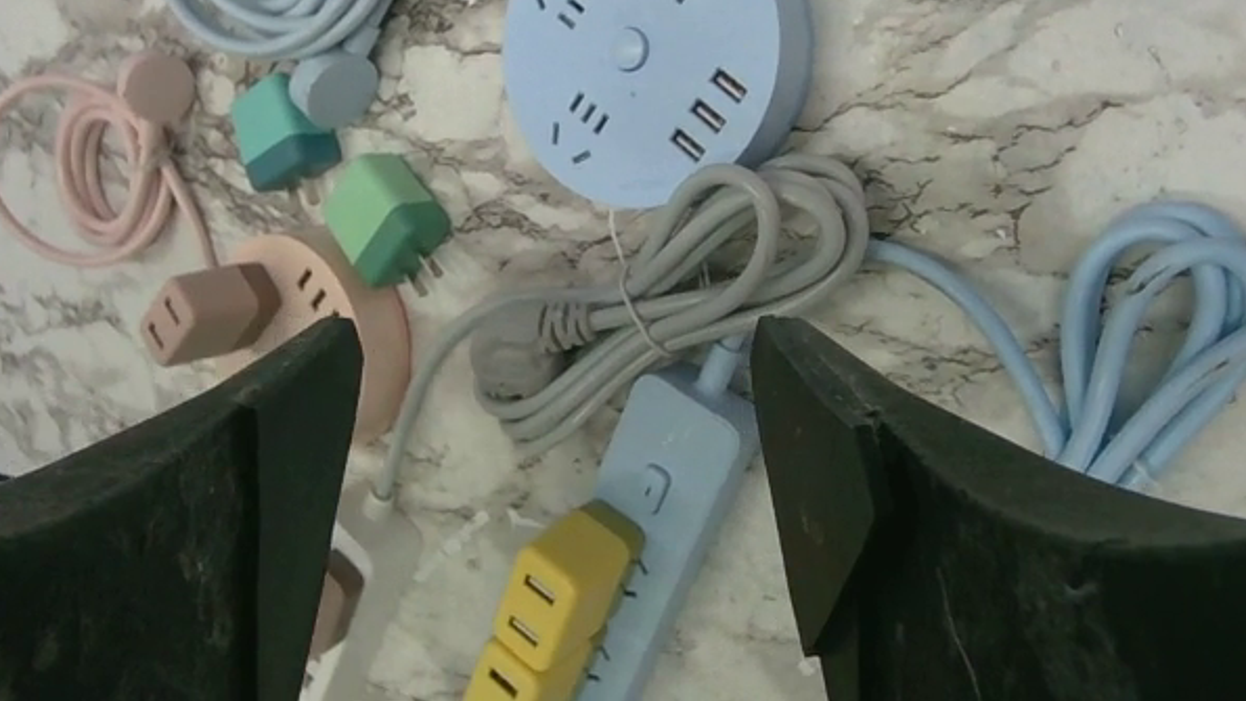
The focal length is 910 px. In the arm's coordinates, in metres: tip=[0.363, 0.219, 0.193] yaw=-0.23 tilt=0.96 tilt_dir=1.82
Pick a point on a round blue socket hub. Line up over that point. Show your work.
Round blue socket hub: pixel (654, 44)
Going straight down, the gripper lands at: (851, 253)
Error right in the image ~ -0.064 m
Error up in the image ~ 0.067 m
Image right, in the arm's axes = (cos(yaw), sin(yaw)) = (cos(-0.23), sin(-0.23)) = (0.974, -0.228)
Image up, in the arm's axes = (-sin(yaw), cos(yaw)) = (0.228, 0.974)
Move = error right * image right + error up * image up = -0.064 * (0.974, -0.228) + 0.067 * (0.228, 0.974) = (-0.047, 0.080) m
Target = tip + move = (0.363, 0.219) + (-0.047, 0.080) = (0.316, 0.299) m
Distance to move = sqrt((-0.047)**2 + 0.080**2) = 0.093 m
Already lined up (within 0.02 m)? 0.093 >= 0.02, so no
